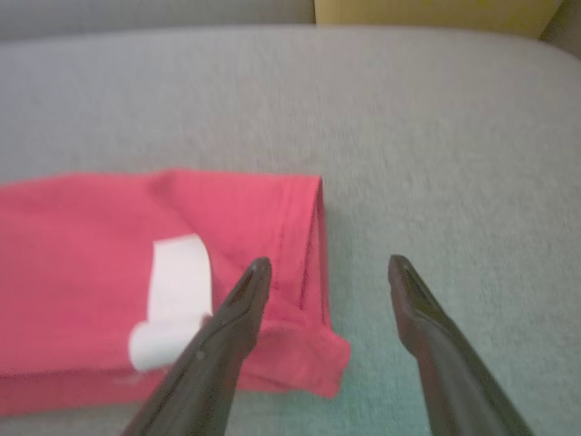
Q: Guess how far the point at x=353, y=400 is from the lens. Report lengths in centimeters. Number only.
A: 13.1
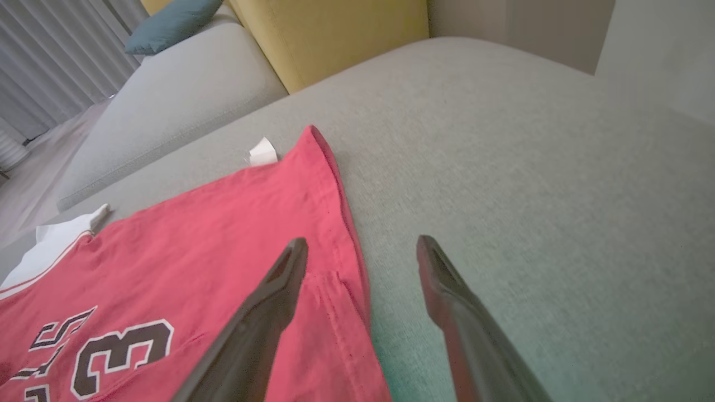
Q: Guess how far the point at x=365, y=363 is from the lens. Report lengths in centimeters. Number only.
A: 14.2
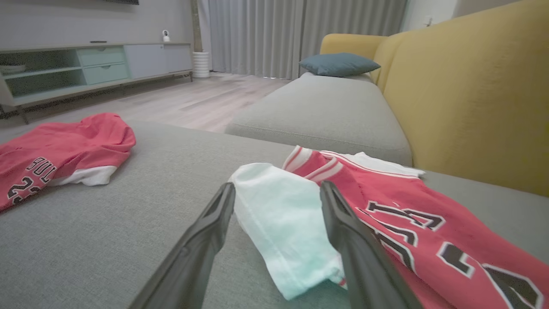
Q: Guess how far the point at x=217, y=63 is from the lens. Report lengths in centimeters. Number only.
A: 384.3
